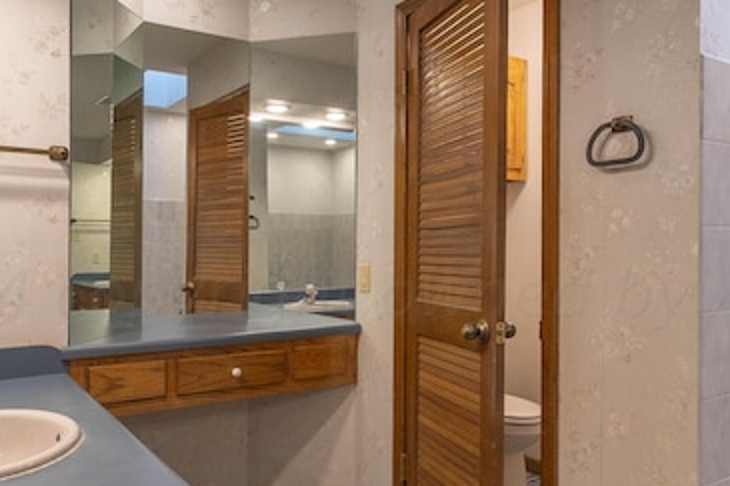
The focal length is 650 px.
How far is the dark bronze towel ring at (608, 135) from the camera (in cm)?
159.2
